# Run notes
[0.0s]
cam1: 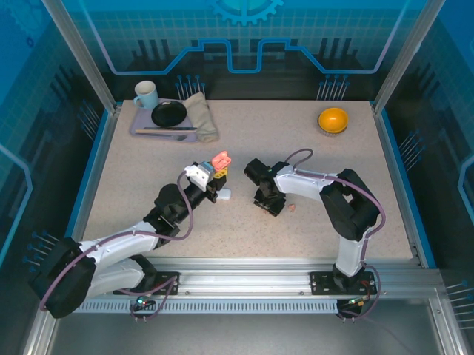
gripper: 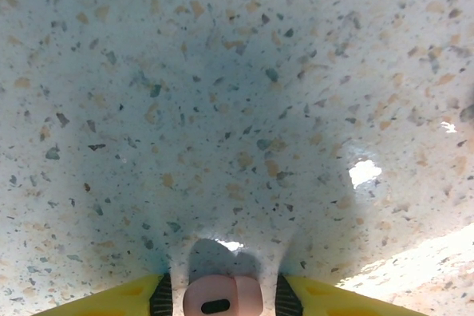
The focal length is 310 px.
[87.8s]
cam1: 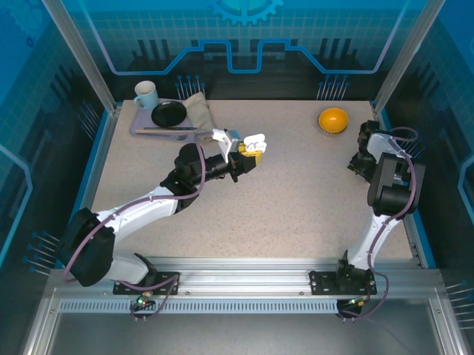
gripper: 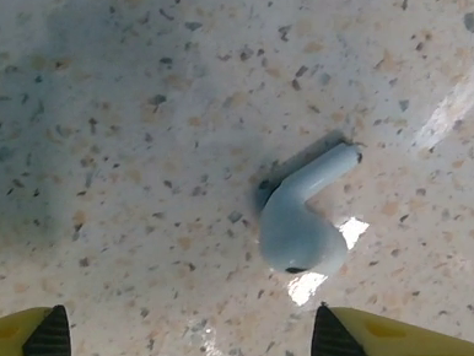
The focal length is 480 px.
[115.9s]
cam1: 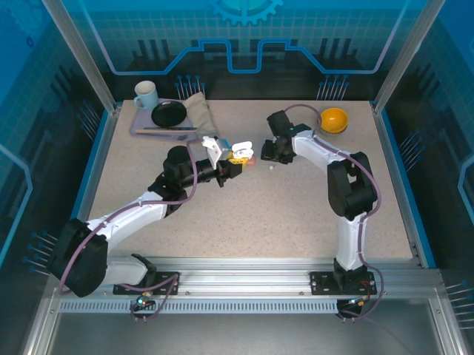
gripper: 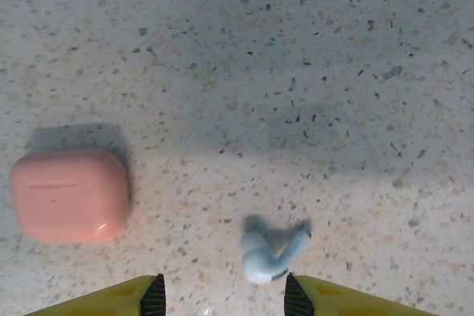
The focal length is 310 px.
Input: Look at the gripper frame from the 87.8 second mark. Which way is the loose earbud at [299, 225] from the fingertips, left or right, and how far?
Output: About 0.9 inches right.
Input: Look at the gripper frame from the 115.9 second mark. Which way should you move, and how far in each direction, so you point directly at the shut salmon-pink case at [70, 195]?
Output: Move 2.7 inches left and 0.1 inches up.
